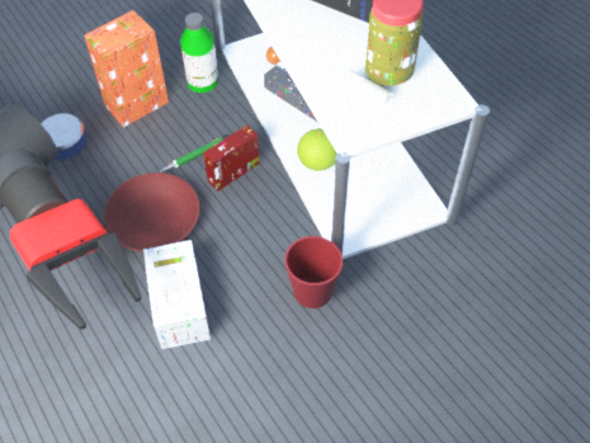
**Distance, the jar at (393, 36) to the can at (66, 135) (inches)?**
23.7 in

**distance from camera to the point at (170, 207) (inches)?**
47.0 in

**Along the viewing direction, how far away is the point at (190, 125) (inches)?**
51.2 in

**Tell me the distance from the camera to the point at (289, 175). [inches]**
48.5 in

**What's the depth of the jar at (393, 36) in this frame (inches)?**
36.6 in

**I'd like the distance from the camera to the point at (253, 142). [inches]**
47.0 in

**Find out if the can at (66, 135) is farther than 34 in from the camera**
Yes

